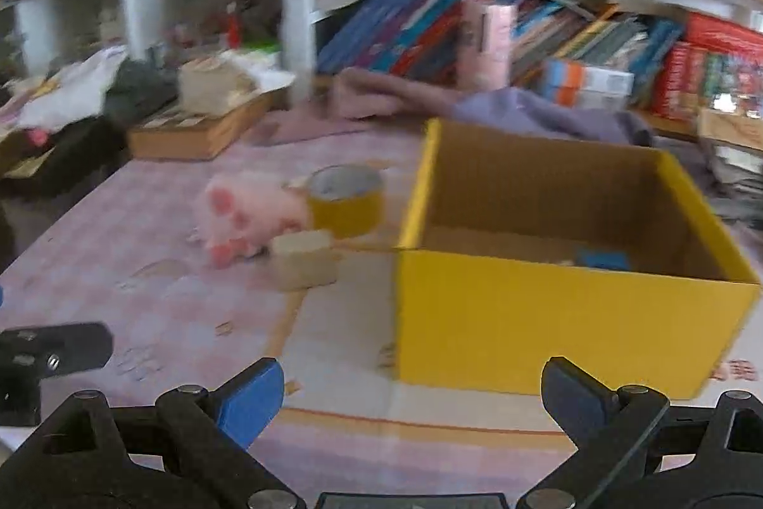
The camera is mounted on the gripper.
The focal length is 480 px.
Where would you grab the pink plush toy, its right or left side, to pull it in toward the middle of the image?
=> Right.
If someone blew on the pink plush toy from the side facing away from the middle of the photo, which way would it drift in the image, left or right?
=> Right.
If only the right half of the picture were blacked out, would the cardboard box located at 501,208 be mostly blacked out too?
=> Yes.
